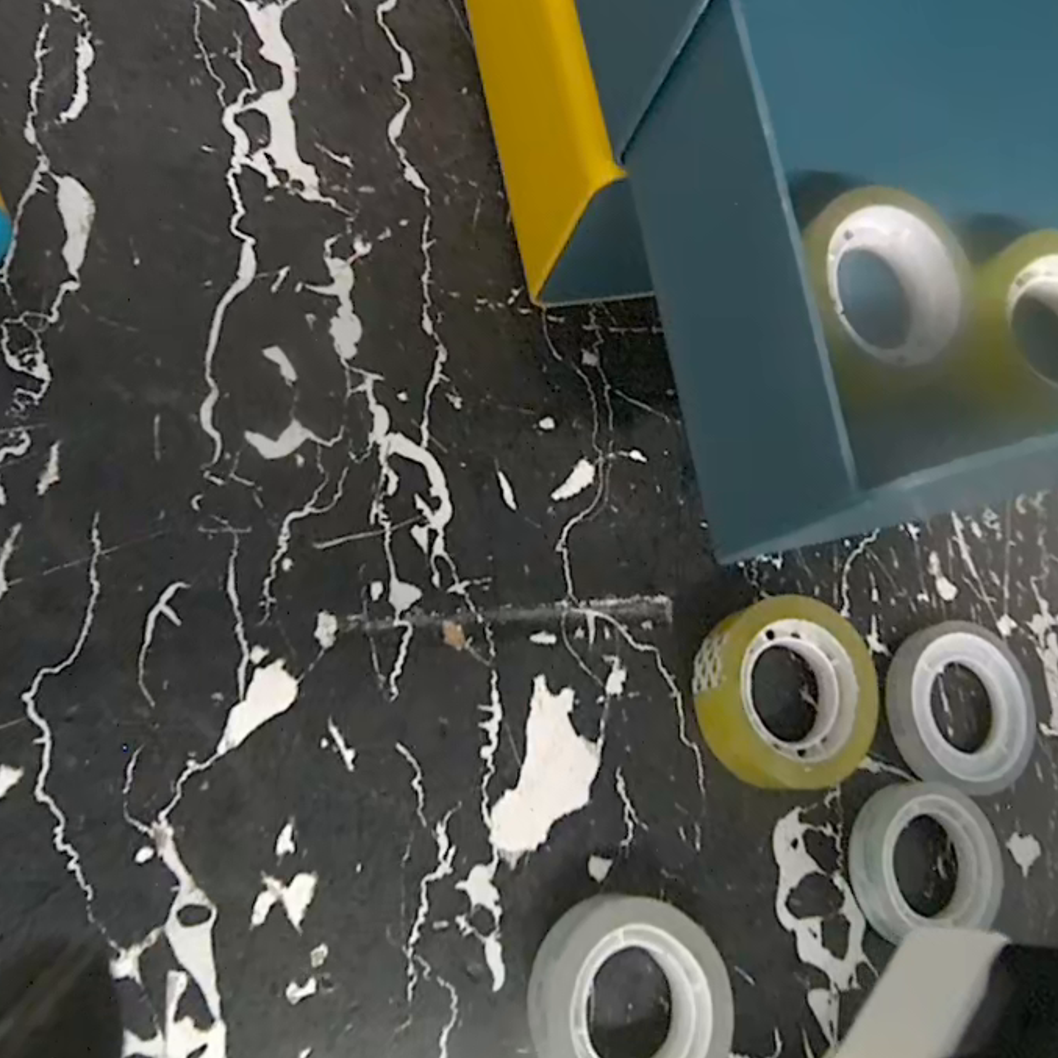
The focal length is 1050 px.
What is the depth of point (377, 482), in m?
0.281
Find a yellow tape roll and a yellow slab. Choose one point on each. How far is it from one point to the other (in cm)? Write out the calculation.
Yellow tape roll: pixel (799, 627), depth ≈ 29.2 cm
Yellow slab: pixel (539, 86), depth ≈ 26.6 cm
Gap in the image plane ≈ 15.1 cm
Depth gap = 29.2 − 26.6 = 2.6 cm
Total distance = √(gap in the image plane² + depth gap²) = √(15.1² + 2.6²) = 15.3 cm
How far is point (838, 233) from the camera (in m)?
0.238
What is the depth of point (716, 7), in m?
0.191
